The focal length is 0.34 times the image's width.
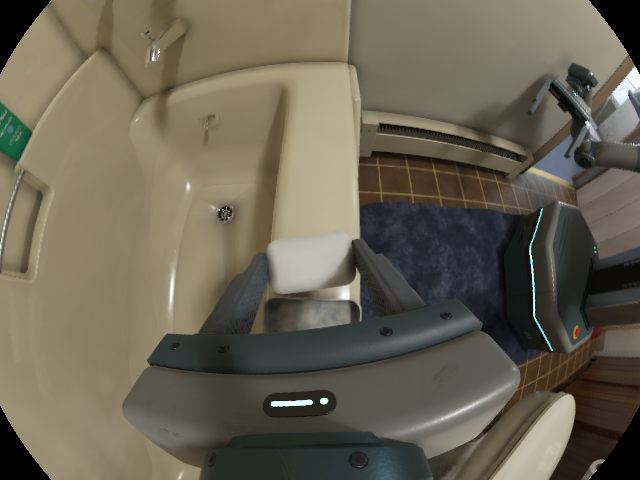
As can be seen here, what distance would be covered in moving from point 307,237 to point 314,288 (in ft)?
0.15

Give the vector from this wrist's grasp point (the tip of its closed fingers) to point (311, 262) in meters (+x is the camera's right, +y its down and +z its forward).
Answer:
(0.002, 0.003, -0.018)

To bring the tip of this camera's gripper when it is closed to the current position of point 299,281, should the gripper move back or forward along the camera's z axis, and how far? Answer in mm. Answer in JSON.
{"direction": "back", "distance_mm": 21}

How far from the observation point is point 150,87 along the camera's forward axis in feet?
1.25

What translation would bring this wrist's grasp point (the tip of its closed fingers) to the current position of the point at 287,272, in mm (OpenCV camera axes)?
(-19, 12, -20)

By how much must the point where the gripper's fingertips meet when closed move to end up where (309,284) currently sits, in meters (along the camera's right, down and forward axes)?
(0.000, 0.022, -0.020)

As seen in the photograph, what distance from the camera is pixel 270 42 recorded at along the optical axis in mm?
336

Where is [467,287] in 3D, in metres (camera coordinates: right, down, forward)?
(0.503, 0.162, 0.610)

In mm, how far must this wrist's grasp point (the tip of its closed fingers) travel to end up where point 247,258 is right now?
466

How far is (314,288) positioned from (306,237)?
0.05 meters

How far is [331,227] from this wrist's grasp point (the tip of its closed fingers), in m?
0.09

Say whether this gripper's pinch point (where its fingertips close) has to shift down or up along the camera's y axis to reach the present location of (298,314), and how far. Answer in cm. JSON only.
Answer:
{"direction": "down", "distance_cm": 7.6}

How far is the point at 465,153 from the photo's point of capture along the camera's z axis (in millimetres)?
632

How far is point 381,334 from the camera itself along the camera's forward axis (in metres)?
0.07

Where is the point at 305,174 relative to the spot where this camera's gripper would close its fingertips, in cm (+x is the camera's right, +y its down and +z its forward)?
(-1.2, -11.4, 10.3)

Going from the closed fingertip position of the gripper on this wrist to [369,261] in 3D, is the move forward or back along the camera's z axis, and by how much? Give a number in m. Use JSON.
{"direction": "back", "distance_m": 0.056}

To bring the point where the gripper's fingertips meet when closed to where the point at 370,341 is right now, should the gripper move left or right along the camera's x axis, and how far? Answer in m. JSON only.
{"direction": "right", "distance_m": 0.026}

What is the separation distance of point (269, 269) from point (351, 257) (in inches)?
2.95

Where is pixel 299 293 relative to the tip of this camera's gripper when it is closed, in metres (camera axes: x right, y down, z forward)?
(-0.016, 0.051, 0.060)

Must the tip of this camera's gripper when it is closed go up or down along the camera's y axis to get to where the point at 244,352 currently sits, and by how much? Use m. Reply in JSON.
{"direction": "down", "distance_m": 0.022}
